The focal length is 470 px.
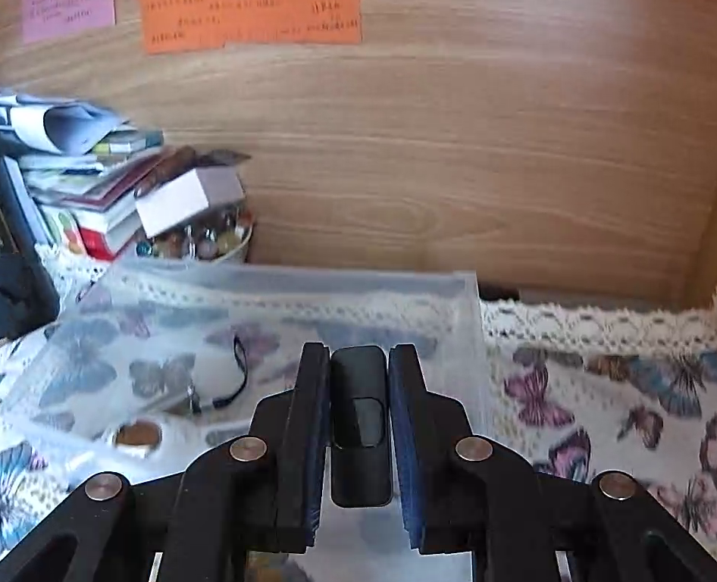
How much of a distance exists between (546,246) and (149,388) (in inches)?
13.48

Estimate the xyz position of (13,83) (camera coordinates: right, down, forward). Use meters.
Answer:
(-0.414, -0.236, 0.404)

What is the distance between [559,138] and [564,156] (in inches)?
0.62

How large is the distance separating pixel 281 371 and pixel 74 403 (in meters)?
0.158

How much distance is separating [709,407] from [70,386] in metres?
0.471

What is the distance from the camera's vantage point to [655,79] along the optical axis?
277mm

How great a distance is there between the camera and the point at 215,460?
7.4 cm

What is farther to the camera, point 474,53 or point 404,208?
point 404,208

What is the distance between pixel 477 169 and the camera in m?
0.362

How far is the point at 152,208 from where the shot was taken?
0.364 m

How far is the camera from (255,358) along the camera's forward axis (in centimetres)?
33.5

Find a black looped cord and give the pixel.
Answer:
(234,374)

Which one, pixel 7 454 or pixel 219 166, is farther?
pixel 219 166

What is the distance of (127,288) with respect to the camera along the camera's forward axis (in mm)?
368

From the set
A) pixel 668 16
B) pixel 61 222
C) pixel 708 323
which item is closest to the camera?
pixel 668 16

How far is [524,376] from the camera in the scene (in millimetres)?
313

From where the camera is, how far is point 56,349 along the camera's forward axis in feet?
1.069

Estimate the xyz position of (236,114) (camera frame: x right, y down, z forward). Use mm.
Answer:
(-108, -154, 382)
